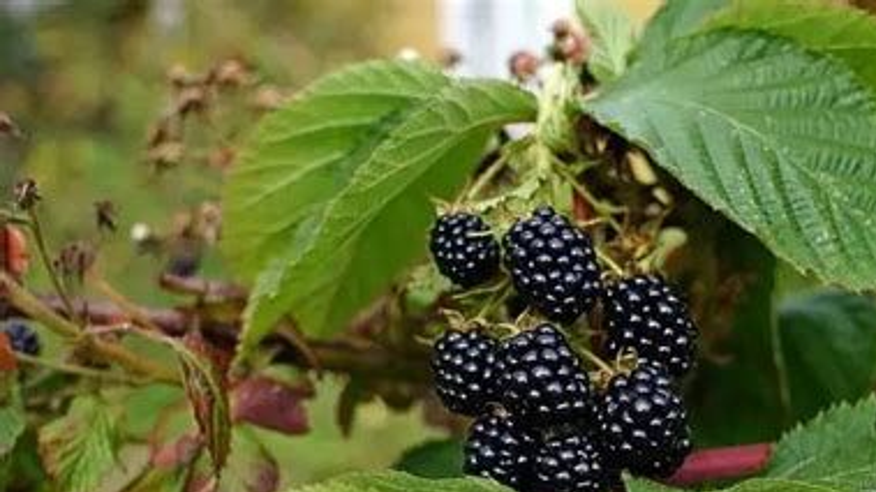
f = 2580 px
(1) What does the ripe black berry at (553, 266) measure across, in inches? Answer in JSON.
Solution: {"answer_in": 0.7}
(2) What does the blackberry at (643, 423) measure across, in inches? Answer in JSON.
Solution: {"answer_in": 0.7}
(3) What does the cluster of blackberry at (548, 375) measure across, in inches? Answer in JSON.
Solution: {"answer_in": 1.9}
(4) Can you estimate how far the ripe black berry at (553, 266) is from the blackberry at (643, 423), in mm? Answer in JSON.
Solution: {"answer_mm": 37}
